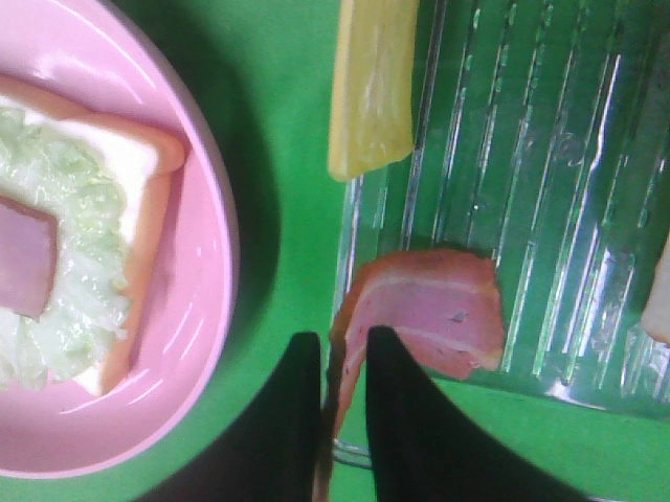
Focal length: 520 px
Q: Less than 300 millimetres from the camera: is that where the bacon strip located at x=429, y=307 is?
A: Yep
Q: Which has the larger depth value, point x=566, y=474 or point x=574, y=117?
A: Point x=566, y=474
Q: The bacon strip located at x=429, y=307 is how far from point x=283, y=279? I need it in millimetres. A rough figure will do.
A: 58 millimetres
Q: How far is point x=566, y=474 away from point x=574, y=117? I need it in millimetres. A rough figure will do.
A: 138 millimetres
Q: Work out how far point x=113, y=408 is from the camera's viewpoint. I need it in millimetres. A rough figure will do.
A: 222 millimetres
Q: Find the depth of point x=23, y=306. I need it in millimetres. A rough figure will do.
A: 194 millimetres
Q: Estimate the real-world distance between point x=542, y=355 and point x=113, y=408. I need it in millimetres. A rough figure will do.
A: 174 millimetres
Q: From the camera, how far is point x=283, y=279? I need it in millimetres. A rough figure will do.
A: 206 millimetres
